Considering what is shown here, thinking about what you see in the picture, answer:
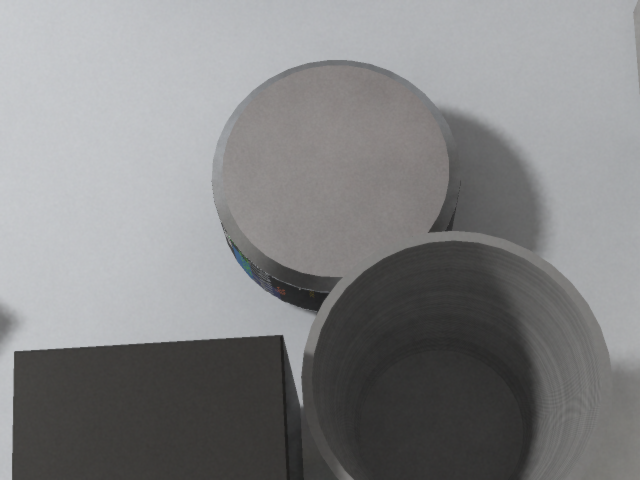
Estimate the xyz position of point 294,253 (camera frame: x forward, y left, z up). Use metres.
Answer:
(0.445, 0.008, -0.004)

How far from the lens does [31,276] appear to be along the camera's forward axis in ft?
1.584

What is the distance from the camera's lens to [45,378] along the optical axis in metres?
0.369

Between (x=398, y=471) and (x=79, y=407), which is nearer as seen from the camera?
(x=79, y=407)

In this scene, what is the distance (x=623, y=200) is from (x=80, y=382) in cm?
21.7

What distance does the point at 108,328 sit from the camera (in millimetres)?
476

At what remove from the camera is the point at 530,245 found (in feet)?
1.576

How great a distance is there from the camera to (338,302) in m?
0.389

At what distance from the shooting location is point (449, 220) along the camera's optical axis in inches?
17.76

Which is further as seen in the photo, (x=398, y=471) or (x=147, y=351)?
(x=398, y=471)

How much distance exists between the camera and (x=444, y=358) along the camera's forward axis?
46.4cm

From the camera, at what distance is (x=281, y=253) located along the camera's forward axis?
44.6 centimetres

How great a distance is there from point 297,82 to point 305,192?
1.60 inches

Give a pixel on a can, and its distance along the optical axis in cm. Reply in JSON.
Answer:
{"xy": [330, 174], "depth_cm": 45.4}

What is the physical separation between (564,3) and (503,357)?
0.146m

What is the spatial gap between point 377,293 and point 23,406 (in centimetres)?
11.1

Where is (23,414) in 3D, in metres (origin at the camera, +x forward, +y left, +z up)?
(0.366, 0.081, -0.048)

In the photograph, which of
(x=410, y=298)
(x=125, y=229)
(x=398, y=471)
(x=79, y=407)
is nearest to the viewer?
(x=79, y=407)
